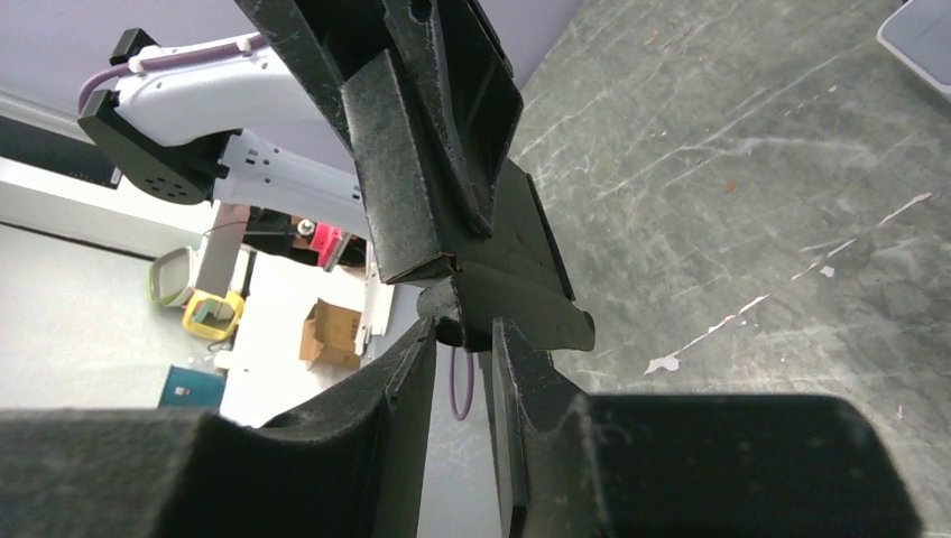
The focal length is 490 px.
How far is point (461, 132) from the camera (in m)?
0.194
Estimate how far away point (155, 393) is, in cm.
270.0
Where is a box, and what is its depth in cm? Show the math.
Position in the image: (331, 324)
Endpoints: (329, 363), (335, 306)
Span in pixels = √((335 - 329)² + (363 - 306)²) = 57 px
True span ≈ 34.1 cm
Distance from the camera = focal length × true span / span in pixels = 490 × 34.1 / 57 = 293.1 cm
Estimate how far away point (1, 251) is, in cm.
273.4
